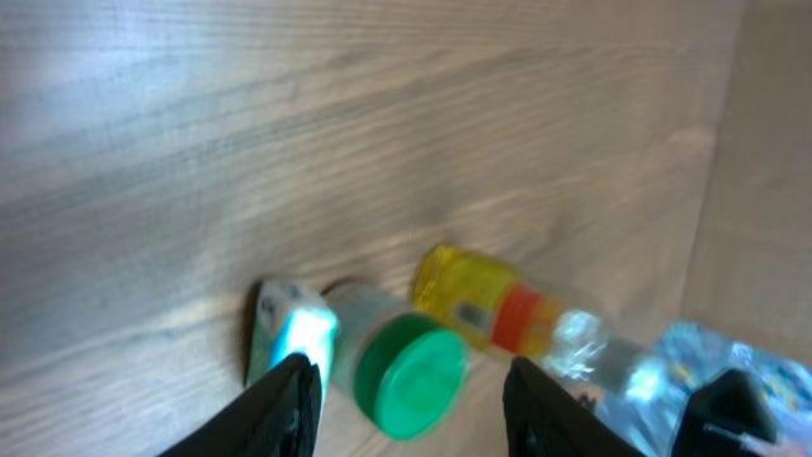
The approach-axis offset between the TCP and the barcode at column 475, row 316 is 15.2 cm.
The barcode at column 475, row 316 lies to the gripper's right.
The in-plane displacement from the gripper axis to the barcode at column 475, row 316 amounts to 4.6 cm right and 10.2 cm down.
